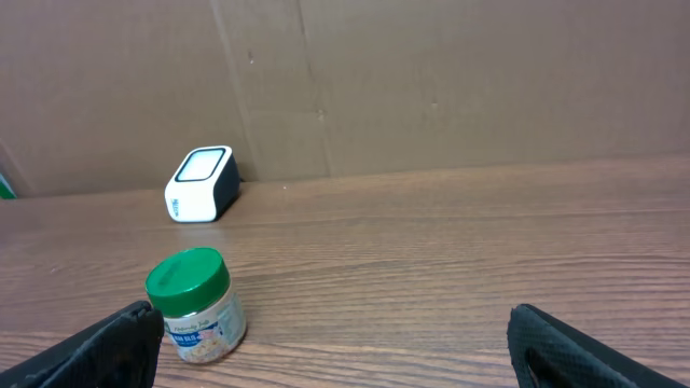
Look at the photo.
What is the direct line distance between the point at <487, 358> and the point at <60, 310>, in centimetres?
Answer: 47.4 centimetres.
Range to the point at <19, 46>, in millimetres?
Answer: 675 millimetres.
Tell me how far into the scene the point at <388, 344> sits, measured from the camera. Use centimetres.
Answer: 30.4 centimetres.
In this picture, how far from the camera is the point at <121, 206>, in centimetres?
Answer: 68.3 centimetres.
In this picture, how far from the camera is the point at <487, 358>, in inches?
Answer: 10.9 inches.
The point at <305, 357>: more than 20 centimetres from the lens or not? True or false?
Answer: True.
